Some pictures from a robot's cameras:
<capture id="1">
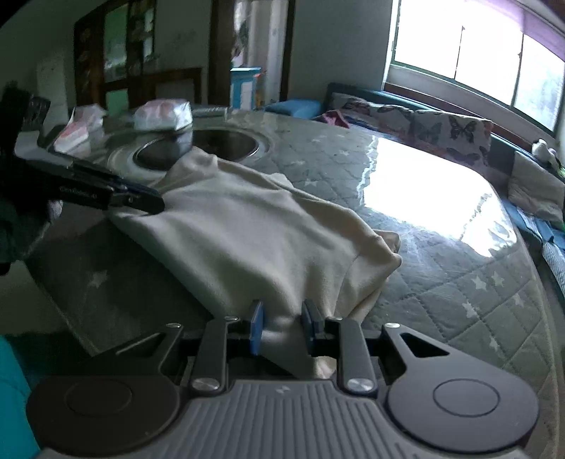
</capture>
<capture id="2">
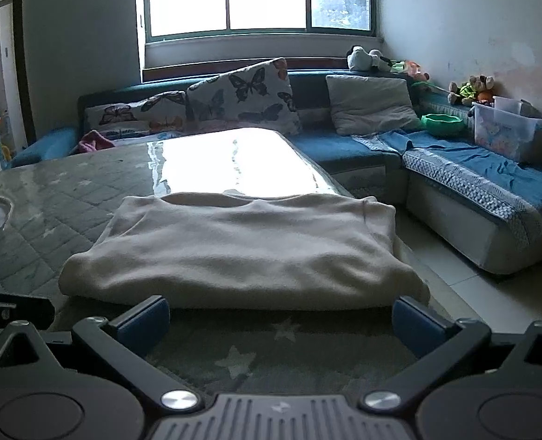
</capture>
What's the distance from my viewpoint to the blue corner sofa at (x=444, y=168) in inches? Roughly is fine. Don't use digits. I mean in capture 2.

Fifty-four inches

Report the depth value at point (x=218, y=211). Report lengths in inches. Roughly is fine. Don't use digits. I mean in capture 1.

Nine inches

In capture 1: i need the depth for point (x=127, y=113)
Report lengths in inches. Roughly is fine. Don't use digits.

Twenty-seven inches

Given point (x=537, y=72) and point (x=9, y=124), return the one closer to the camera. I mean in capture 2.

Point (x=537, y=72)

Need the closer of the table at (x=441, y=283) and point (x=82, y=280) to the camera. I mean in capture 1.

Point (x=82, y=280)

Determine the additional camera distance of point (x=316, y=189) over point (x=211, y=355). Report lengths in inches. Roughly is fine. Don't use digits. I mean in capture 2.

Nine inches

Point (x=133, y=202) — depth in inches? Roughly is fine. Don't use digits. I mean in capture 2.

Thirteen inches

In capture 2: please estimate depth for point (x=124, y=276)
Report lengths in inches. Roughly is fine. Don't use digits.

Nine inches

